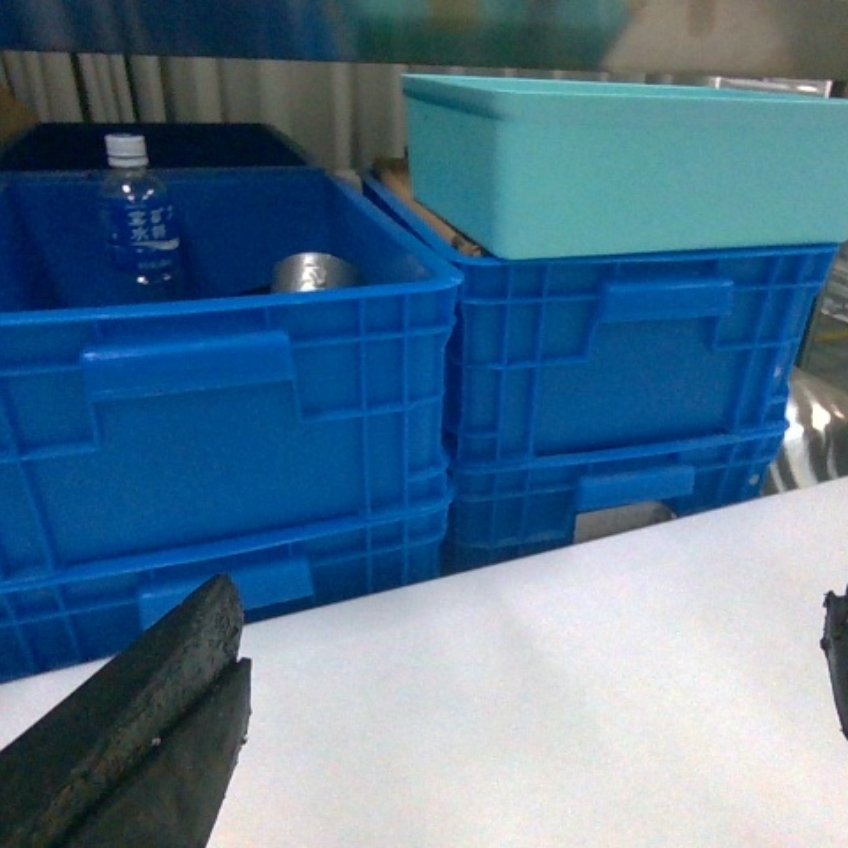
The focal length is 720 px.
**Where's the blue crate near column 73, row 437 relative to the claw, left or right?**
Left.

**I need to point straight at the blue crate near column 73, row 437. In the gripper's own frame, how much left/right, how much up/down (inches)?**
It's 8.8 in to the left and 4.8 in down.

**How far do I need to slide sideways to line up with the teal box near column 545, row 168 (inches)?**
Just about 1.3 in to the right.

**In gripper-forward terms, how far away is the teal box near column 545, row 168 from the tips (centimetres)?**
Roughly 38.7 cm ahead of the tips.

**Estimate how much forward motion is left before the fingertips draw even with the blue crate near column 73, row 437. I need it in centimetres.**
The blue crate near column 73, row 437: 25.5 cm.

